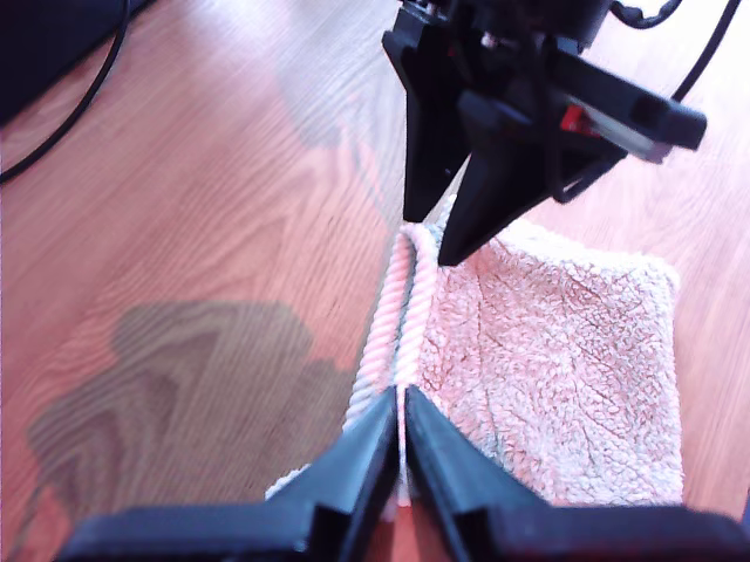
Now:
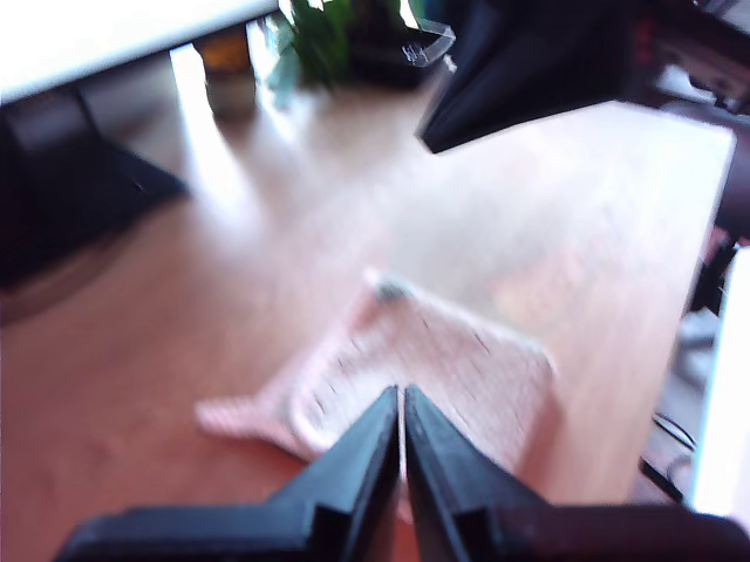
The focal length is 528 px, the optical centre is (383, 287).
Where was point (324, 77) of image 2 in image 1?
out of view
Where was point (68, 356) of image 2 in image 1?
[86, 248]
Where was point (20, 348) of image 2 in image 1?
[18, 237]
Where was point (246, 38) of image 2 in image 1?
out of view
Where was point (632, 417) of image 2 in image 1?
out of view
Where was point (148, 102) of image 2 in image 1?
out of view
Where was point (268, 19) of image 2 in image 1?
out of view
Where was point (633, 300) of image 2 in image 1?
out of view
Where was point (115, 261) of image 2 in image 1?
[109, 100]
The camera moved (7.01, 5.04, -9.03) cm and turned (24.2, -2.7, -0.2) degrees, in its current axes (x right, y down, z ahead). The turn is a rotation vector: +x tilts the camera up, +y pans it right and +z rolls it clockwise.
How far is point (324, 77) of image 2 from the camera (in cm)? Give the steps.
Match in image 1: out of view, so can't triangulate
Depth by eye ≈ 68.2 cm
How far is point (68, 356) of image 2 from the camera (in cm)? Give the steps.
Match in image 1: (86, 248)
Lens distortion: small
Corrected for the turn = (86, 248) rotated by (-24.2, 2.7, 0.2) degrees = (101, 476)
Parallax in y = 476 - 356 = 120 px
Pixels from centre = 476 - 287 = 189 px
Depth = (focal length · move down - pixels from centre · move ahead) / parallax = (528 · 5.04 - 189 · (-9.03)) / 120 = (2661.12 - (-1706.67)) / 120 = 4367.79 / 120 = 36.4 cm
